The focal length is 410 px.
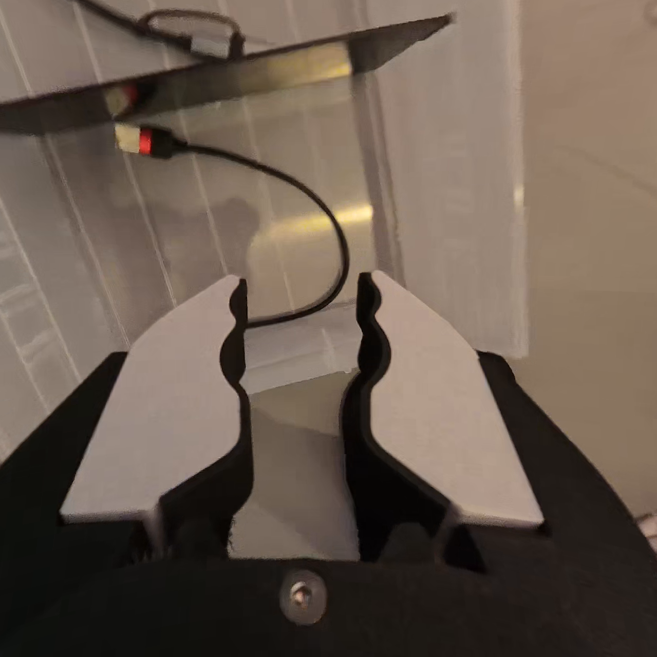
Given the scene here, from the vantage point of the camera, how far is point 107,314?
0.238 metres

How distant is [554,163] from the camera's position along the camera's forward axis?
0.260 meters

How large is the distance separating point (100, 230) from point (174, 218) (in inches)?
1.61

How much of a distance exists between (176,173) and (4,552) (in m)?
0.205

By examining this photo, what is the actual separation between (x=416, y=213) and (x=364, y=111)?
0.212 feet

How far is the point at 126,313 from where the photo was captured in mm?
241

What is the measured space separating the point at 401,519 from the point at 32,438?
65 mm

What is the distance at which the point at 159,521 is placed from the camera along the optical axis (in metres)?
0.063

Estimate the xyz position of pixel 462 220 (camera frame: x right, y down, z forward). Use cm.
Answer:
(6.1, -5.0, 19.0)

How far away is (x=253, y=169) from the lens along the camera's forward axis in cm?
22.7

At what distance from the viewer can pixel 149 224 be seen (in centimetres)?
22.6

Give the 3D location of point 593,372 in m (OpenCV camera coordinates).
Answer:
(0.199, 0.032, 0.325)

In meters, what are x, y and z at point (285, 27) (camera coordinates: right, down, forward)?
(-0.022, -0.156, 0.205)

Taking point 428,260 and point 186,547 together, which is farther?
point 428,260

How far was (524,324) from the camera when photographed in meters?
0.176

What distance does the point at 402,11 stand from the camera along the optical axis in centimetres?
18.3

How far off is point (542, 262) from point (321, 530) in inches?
10.03

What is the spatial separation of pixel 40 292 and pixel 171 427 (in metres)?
0.153

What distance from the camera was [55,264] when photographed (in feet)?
0.648
